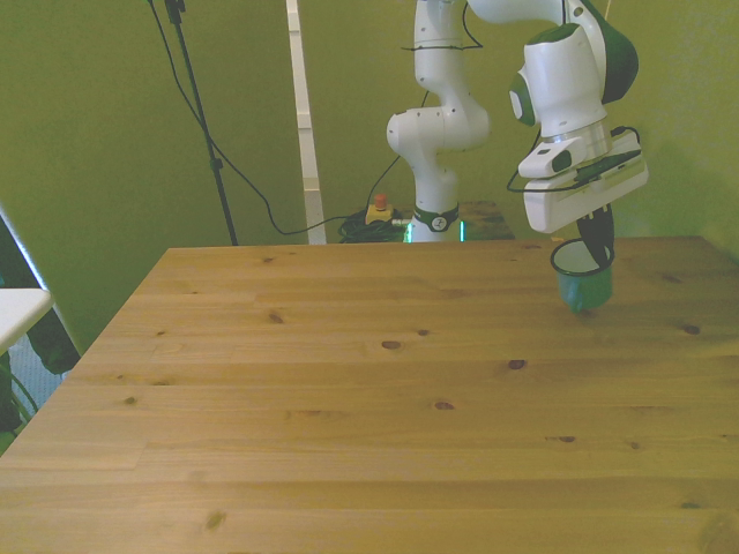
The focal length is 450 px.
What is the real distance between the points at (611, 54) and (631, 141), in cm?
12.5
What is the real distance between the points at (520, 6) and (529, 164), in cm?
30.8
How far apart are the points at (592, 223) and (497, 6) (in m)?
0.398
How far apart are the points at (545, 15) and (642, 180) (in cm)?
32.3
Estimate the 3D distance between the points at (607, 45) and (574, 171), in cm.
19.6
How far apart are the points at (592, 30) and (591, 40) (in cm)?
2.7
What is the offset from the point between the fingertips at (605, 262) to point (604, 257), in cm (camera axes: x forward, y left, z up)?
-1.6, 1.0, 0.7
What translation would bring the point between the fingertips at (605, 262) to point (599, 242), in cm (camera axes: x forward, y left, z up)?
-2.4, 2.1, 2.9
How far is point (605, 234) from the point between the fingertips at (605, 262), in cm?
4.9
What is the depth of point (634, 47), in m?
0.645
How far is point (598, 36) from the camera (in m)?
0.663
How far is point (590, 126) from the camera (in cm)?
59.9
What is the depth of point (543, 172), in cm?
60.9
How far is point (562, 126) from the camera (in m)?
0.609
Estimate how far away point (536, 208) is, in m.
0.637
